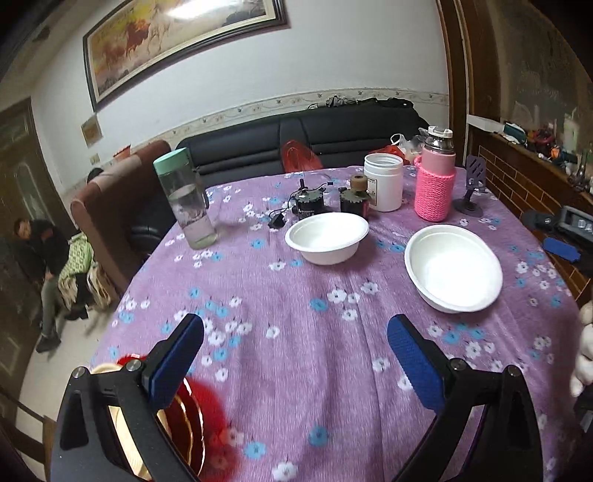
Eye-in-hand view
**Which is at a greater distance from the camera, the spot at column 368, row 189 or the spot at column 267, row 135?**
spot at column 267, row 135

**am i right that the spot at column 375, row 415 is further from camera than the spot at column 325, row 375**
No

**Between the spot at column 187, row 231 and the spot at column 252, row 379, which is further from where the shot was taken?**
spot at column 187, row 231

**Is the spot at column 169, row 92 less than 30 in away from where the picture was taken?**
No

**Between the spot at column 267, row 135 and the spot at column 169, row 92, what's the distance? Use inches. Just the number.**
37.6

